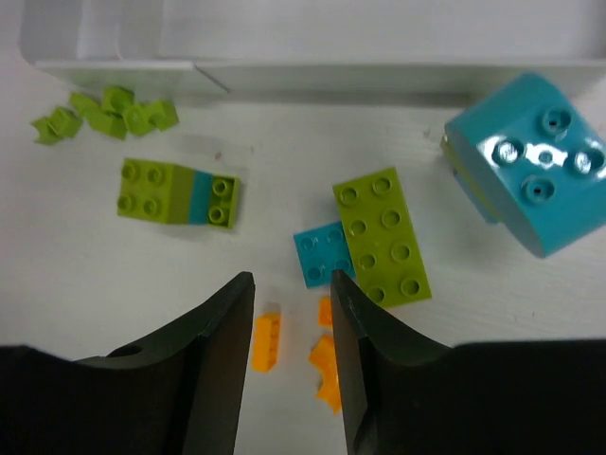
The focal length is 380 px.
[request] From end to end, how long is the lime brick at pixel (377,227)? [centimetres] Reply in plain English.
[reply] Around 6.2 cm long.
[request] Which is nearer to us in this shot, the lime brick at pixel (377,227) or the orange arched lego at pixel (323,357)? Reply in plain English.
[reply] The lime brick, by the look of it.
[request] In the real world, how wide is the lime brick at pixel (377,227)? [centimetres] Reply in plain English.
[reply] That'd be about 3.0 cm.
